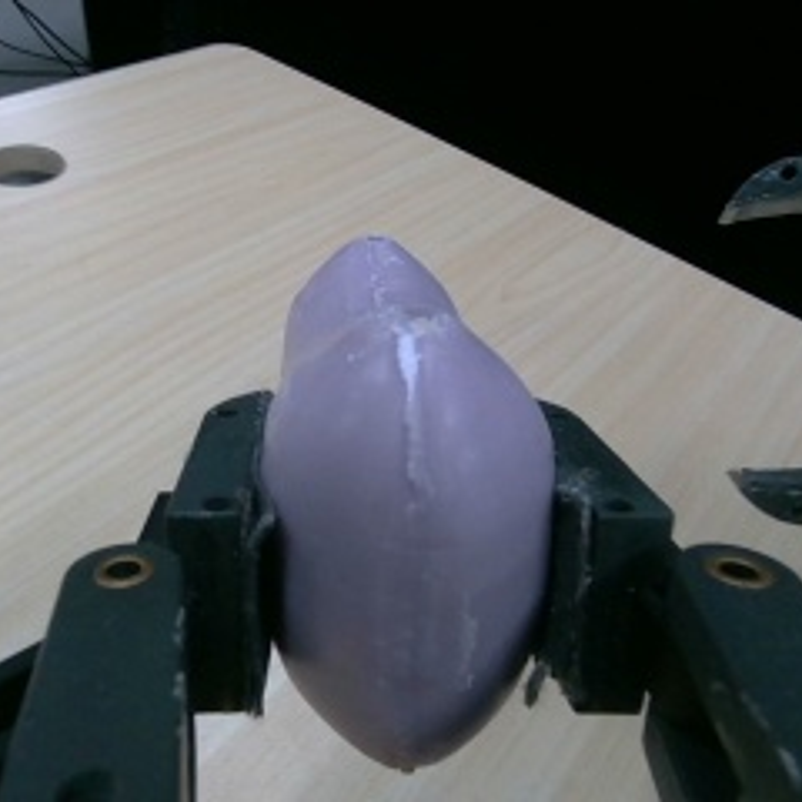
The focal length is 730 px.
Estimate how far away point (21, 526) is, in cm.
26.4
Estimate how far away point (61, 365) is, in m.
0.327
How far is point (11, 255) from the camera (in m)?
0.379
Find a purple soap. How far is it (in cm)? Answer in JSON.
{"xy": [406, 502], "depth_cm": 7.1}
